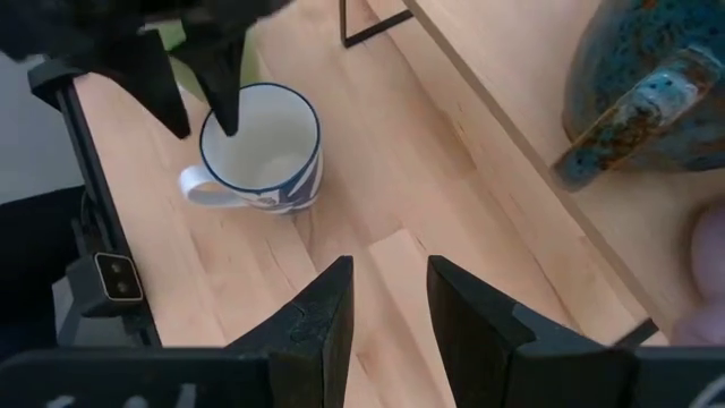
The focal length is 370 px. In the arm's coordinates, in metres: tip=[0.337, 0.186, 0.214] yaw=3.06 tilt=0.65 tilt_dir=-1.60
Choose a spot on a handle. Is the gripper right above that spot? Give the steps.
Handle: at (673, 88)
Going straight down, the gripper lands at: (383, 301)
Gap right in the image ≈ 0.082 m
Gap up in the image ≈ 0.050 m
Image right, in the arm's axes = (cos(yaw), sin(yaw)) = (cos(3.06), sin(3.06)) = (-0.997, 0.082)
Image up, in the arm's axes = (-sin(yaw), cos(yaw)) = (-0.082, -0.997)
Move = gap right × image right + gap up × image up = 0.082 × (-0.997, 0.082) + 0.050 × (-0.082, -0.997) = (-0.086, -0.043) m
Target = tip + move = (0.337, 0.186) + (-0.086, -0.043) = (0.251, 0.143) m
Distance to move = √((-0.086)² + (-0.043)²) = 0.096 m
Lined up (within 0.02 m)? 0.096 ≥ 0.02, so no
